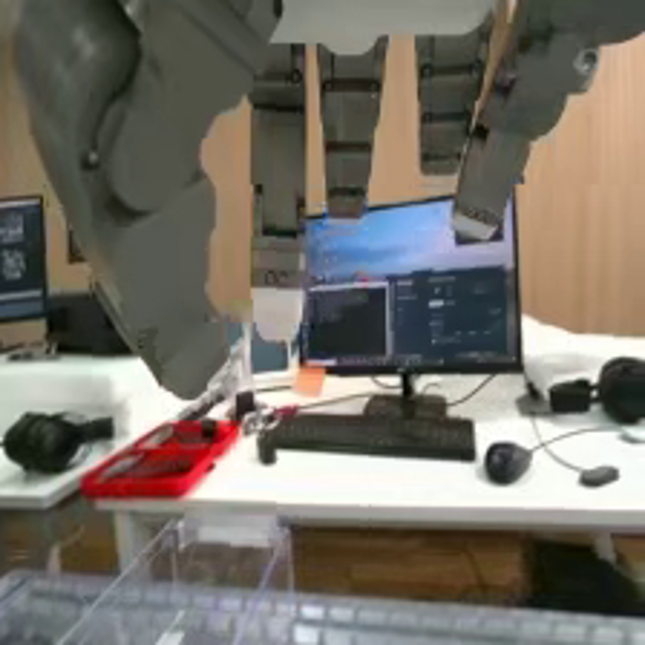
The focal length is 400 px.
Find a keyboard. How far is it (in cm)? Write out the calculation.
Pixel: (453, 439)
Endpoints: (260, 439), (473, 436)
Size in pixels = √((473 − 260)² + (439 − 436)²) = 213 px
Physical size ≈ 42.2 cm
Depth = focal length × physical size ÷ size in pixels = 400 × 42.2 ÷ 213 = 79.2 cm
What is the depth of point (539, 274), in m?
2.260
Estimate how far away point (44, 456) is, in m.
0.775
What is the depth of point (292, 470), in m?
0.738
